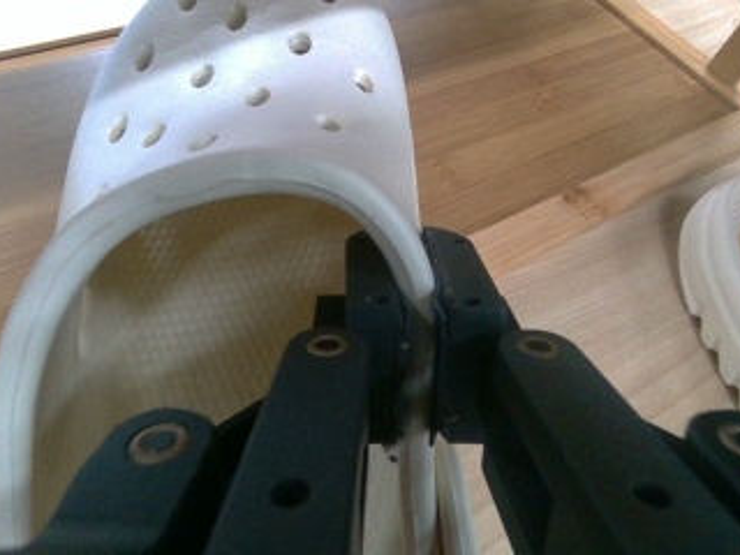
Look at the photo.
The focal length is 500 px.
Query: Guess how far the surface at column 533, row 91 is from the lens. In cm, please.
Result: 27.8
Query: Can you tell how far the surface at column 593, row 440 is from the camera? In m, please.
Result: 0.058
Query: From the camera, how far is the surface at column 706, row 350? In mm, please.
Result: 210
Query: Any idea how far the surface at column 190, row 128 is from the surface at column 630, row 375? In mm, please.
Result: 185
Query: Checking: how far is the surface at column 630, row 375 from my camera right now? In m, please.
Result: 0.200
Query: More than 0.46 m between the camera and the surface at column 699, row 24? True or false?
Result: false
